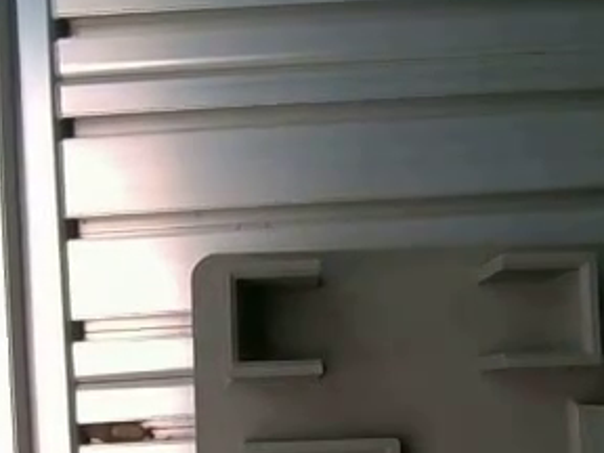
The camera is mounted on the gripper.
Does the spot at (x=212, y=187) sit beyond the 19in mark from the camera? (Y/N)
N.
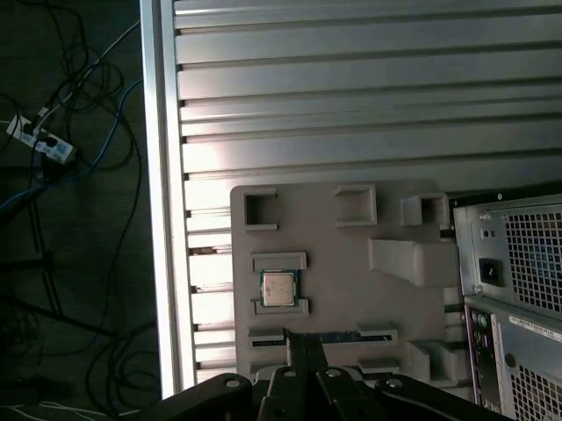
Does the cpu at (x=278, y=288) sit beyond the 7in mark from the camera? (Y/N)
Y.
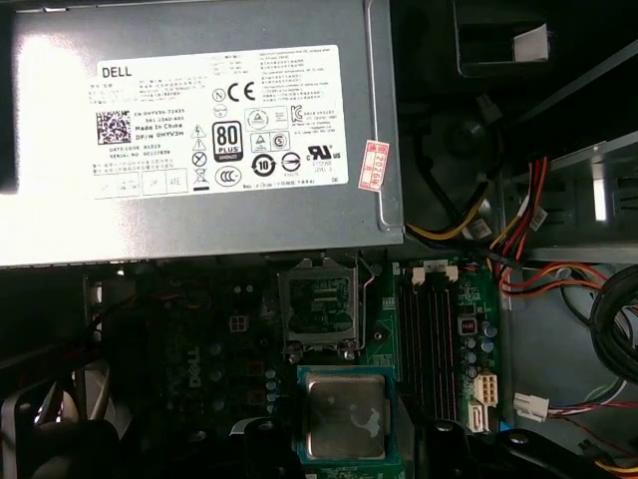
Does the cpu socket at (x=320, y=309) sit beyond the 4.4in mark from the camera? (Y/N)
Y.
